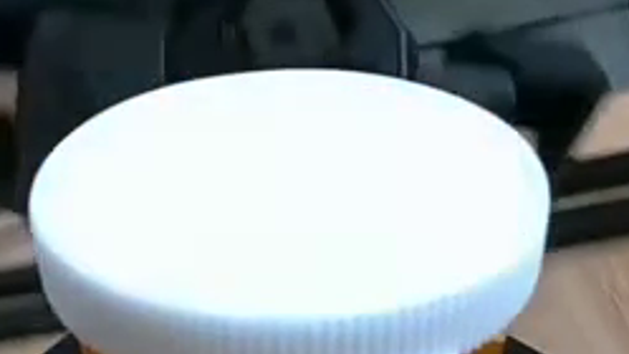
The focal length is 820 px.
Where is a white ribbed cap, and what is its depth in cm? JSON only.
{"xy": [291, 213], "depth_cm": 7.5}
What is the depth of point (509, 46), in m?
0.21
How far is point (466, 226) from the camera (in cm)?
7.1
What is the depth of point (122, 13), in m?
0.18
